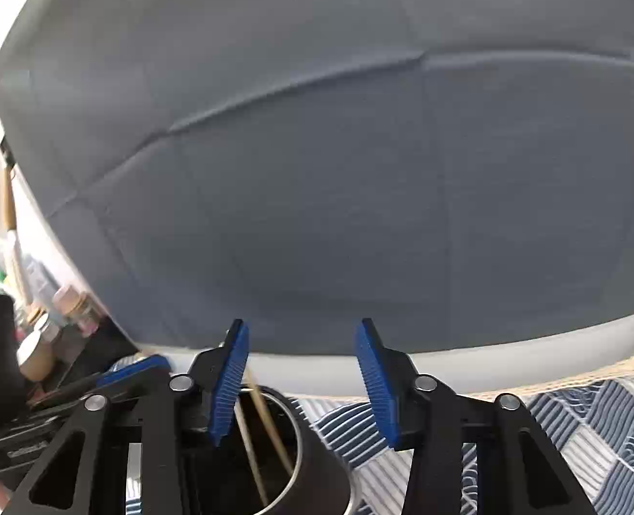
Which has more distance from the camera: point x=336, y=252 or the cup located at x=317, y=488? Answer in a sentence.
Given the cup located at x=317, y=488 and point x=336, y=252, the farther one from the lens is point x=336, y=252.
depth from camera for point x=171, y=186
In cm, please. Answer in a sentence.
Point x=171, y=186 has a depth from the camera of 25.0 centimeters.
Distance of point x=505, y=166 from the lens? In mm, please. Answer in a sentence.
The distance from the camera to point x=505, y=166 is 180 millimeters.
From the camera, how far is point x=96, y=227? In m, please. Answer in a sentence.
Point x=96, y=227 has a depth from the camera of 0.319 meters.
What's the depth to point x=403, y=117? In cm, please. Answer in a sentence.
The camera sees point x=403, y=117 at a depth of 17.8 centimeters.
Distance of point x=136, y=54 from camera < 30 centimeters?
yes
